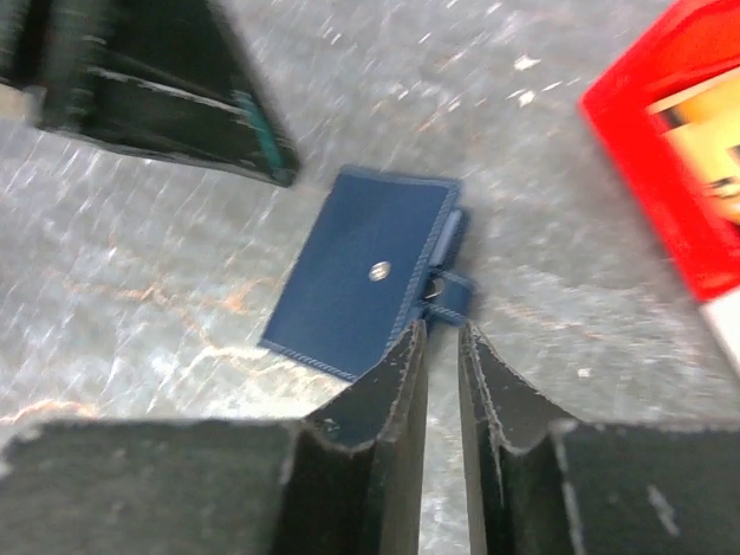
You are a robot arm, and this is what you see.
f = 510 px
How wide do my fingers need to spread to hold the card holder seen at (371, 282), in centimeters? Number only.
8.9
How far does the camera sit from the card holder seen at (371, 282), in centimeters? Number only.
23.8
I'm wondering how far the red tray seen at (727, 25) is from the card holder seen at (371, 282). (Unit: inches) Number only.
8.2
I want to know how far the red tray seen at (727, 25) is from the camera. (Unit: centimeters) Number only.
24.0
